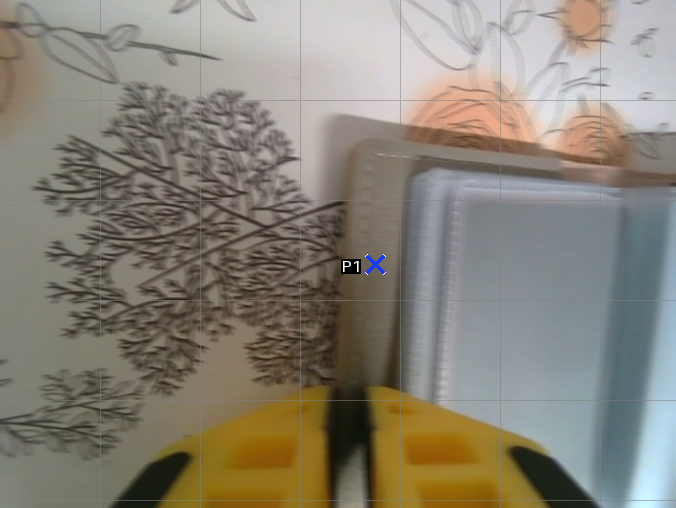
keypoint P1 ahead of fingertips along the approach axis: 1.4 cm
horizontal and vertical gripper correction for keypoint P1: right: 0.6 cm, up: 2.9 cm
